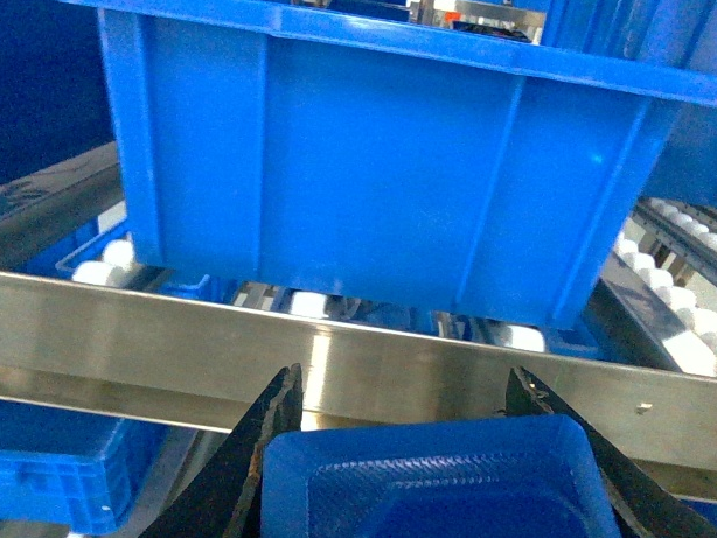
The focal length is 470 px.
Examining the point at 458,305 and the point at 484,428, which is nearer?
the point at 484,428

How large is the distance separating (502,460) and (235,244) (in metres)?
0.26

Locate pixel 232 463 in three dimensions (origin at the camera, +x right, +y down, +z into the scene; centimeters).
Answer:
(-1.7, 2.7, 6.5)

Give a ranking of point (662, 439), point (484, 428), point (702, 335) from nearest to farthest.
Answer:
point (484, 428) < point (662, 439) < point (702, 335)

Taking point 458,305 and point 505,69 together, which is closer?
point 505,69

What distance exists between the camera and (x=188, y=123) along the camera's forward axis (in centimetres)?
26.5

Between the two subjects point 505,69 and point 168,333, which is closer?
point 505,69

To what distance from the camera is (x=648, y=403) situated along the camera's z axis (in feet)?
0.84

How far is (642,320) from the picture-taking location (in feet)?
1.00

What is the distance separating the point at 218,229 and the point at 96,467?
0.51 meters

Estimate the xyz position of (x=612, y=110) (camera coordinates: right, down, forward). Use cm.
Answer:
(13.2, -8.3, 24.5)

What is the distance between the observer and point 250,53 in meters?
0.24

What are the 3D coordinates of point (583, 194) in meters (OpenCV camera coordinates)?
(0.128, -0.043, 0.269)

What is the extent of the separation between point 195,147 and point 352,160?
8.9 cm

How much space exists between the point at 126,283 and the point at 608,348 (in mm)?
331

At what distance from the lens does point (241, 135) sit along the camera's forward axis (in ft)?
0.87

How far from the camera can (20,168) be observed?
395mm

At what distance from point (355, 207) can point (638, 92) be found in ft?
0.51

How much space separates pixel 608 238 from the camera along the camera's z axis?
0.928 feet

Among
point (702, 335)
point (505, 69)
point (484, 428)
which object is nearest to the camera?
point (484, 428)

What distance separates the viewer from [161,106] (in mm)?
262

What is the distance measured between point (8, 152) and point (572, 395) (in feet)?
1.46

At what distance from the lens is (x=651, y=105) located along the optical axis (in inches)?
9.63
